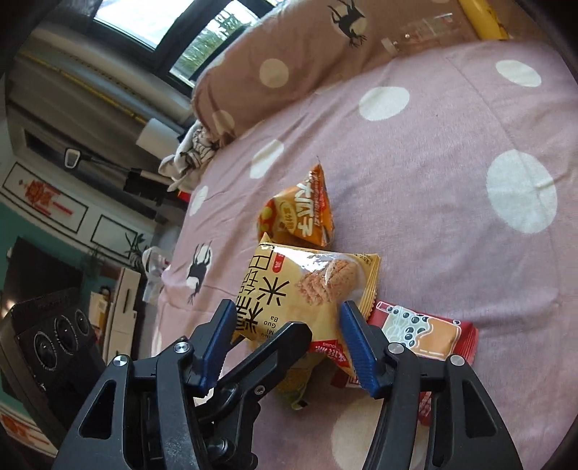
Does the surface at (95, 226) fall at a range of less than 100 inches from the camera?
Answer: Yes
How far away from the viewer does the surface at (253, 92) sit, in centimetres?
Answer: Roughly 41 centimetres.
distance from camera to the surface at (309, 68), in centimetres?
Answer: Roughly 34 centimetres from the viewpoint.
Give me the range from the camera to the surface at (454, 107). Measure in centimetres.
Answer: Its depth is about 14 centimetres.
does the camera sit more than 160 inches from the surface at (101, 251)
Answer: No
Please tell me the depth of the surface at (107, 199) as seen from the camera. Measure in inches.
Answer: Around 70 inches.
